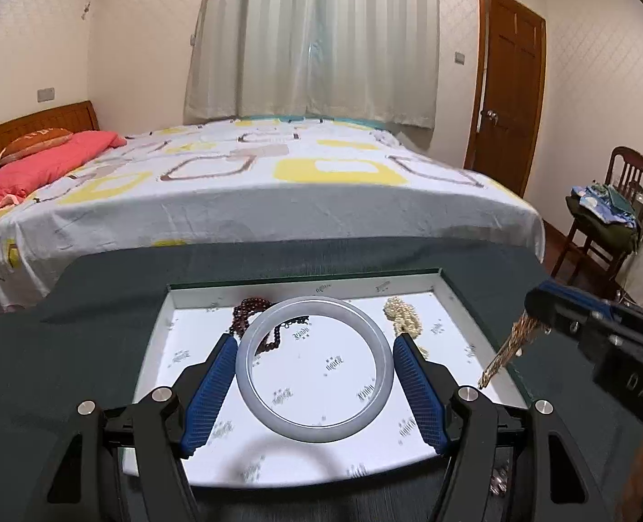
Could you estimate how far point (x=378, y=438) is from the camera?
a: 7 inches
b: 13 inches
a
Determine the distance from point (x=460, y=224) to point (x=490, y=224). Report lengths in inches. Round it.
3 inches.
Estimate the distance from the camera to point (x=490, y=224).
a: 20 inches
b: 31 inches
a
Ranking point (x=322, y=127) and point (x=446, y=385) by distance from the camera, which comes out farther?
a: point (x=446, y=385)
b: point (x=322, y=127)
b
which one is more distant point (x=460, y=224) or point (x=382, y=161)
a: point (x=382, y=161)
b: point (x=460, y=224)
a
What's the z-distance of point (x=167, y=180) from the camera?
a: 39 inches
b: 11 inches
c: 20 inches
c
what is distance between point (x=167, y=180) and point (x=382, y=161)
a: 40 inches
b: 20 inches
b
Taking depth into account, what's the distance between point (x=446, y=385) and point (x=378, y=438)?
a: 6 inches
b: 3 inches
a
